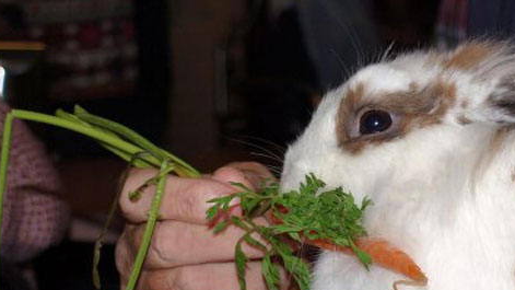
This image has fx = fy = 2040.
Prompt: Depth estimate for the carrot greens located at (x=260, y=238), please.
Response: 103.9 centimetres.

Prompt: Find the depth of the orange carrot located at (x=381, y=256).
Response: 95.2 centimetres.

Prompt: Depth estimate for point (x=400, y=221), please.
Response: 96.6 centimetres.

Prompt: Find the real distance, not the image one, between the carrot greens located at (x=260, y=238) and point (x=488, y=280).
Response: 15.1 centimetres.

